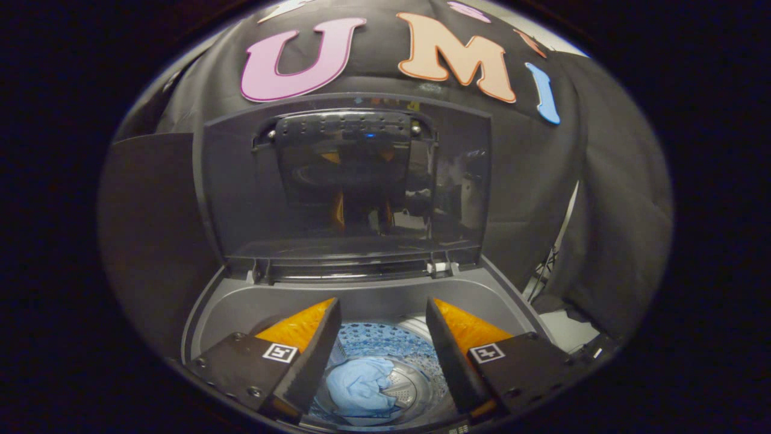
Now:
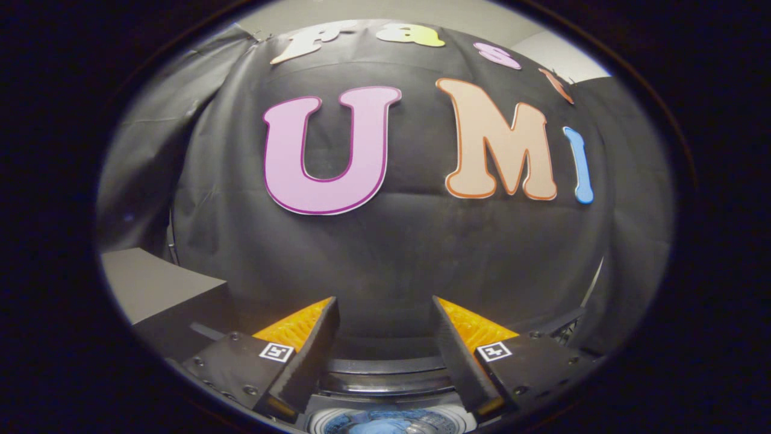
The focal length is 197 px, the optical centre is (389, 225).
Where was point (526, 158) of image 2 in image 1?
[480, 66]
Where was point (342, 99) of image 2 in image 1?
[316, 28]
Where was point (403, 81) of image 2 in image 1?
[370, 15]
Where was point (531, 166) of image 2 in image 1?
[485, 72]
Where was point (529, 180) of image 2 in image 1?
[484, 80]
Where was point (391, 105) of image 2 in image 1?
[357, 27]
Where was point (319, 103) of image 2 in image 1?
[296, 33]
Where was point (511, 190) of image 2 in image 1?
[464, 82]
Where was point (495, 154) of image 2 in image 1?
[447, 57]
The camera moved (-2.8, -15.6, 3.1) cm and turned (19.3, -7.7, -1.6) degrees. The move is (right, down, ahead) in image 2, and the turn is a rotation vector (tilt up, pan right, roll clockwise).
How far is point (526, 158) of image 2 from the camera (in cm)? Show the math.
Match in image 1: (480, 66)
Lens distortion: too large to triangulate
Depth ≈ 33.2 cm
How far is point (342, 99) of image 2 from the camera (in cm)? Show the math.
Match in image 1: (316, 28)
Lens distortion: too large to triangulate
Depth ≈ 31.6 cm
